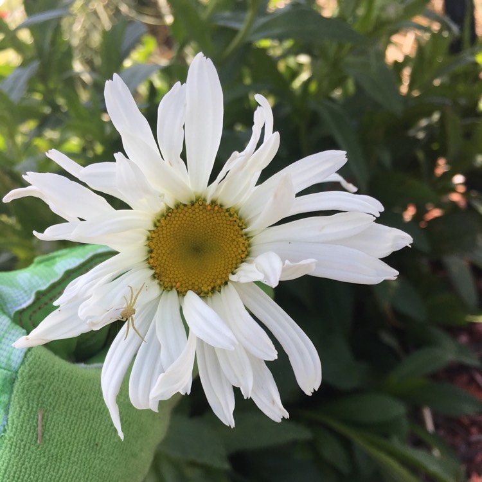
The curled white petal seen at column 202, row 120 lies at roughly 18 centimeters from the camera.
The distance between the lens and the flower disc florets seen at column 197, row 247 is 19 centimeters.
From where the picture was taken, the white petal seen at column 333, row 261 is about 18 centimeters away.
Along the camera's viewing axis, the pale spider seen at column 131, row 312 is 18 centimeters out.
